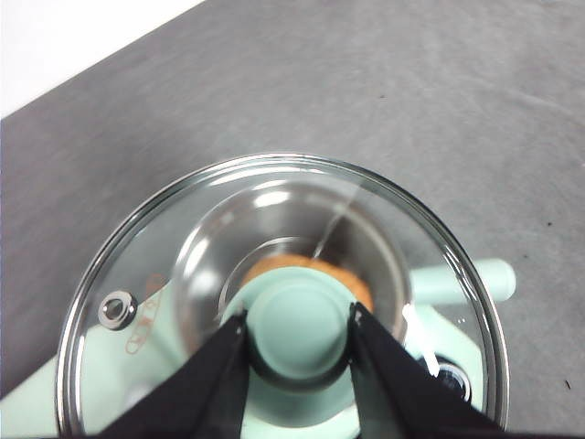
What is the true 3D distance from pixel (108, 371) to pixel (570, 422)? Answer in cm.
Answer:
40.0 centimetres
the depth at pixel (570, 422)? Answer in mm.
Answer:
368 millimetres
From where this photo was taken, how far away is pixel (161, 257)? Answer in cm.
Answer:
16.9 centimetres
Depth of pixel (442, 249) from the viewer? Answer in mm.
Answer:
172 millimetres
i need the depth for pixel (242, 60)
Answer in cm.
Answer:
54.2 centimetres
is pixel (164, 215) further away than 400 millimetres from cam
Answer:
nope
